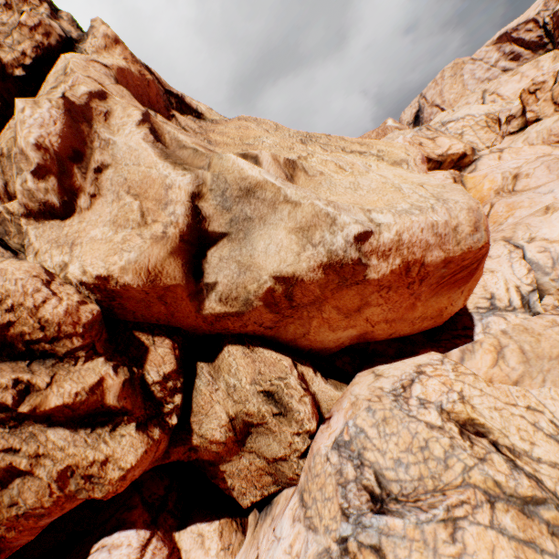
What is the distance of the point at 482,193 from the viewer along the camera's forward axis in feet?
46.3

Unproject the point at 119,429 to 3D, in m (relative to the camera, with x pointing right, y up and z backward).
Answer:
(-3.68, -3.44, -6.63)

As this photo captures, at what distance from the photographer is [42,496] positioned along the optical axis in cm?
627

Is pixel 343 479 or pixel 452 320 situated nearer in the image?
pixel 343 479

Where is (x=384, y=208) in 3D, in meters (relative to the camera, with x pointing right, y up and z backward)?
(2.12, 1.44, -5.98)

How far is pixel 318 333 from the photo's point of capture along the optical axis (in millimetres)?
8323

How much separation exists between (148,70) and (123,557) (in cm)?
1822

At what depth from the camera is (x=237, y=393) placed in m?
8.08

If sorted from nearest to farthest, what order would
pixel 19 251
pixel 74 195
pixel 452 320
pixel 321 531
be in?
pixel 321 531 < pixel 74 195 < pixel 19 251 < pixel 452 320

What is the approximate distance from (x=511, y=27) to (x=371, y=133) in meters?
87.5

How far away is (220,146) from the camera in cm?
1239

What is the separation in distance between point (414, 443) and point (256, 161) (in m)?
7.37

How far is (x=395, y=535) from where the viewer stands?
17.0ft

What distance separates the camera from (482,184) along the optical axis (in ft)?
47.2

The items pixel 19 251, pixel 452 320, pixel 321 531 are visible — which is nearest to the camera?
pixel 321 531

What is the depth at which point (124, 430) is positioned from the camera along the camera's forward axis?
262 inches

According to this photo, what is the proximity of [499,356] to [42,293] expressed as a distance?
10.7 meters

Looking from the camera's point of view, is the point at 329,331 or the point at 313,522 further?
the point at 329,331

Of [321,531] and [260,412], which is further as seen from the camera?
[260,412]

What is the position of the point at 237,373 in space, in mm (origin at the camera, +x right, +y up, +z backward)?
(-1202, -2629, -8185)

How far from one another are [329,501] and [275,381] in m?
2.91

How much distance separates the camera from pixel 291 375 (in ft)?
26.7

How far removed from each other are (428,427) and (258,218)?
5.78 m
